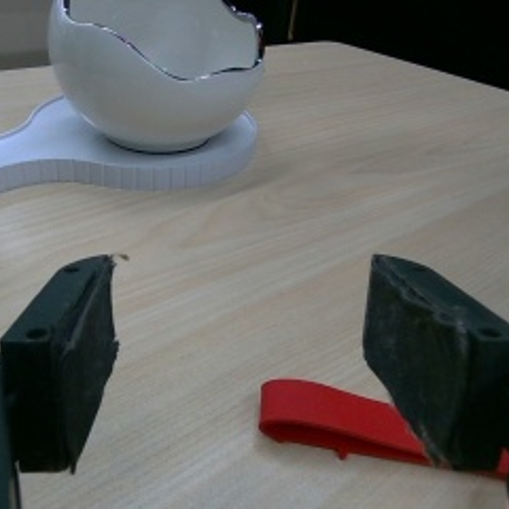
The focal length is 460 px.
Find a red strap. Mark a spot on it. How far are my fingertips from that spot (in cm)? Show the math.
Where the fingertips would meet: pixel (242, 285), depth ≈ 11.4 cm
Red strap: pixel (317, 416), depth ≈ 14.8 cm
Forward = object depth - fingertip depth = 14.8 - 11.4 = 3.4 cm
Right of the fingertips ≈ 2.7 cm
Down from the fingertips ≈ 4.5 cm
Straight-line distance = sqrt(forward^2 + right^2 + down^2) = sqrt(3.4^2 + 2.7^2 + 4.5^2) = 6.3 cm
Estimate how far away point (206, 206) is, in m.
0.28
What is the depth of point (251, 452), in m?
0.15
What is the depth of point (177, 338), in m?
0.19
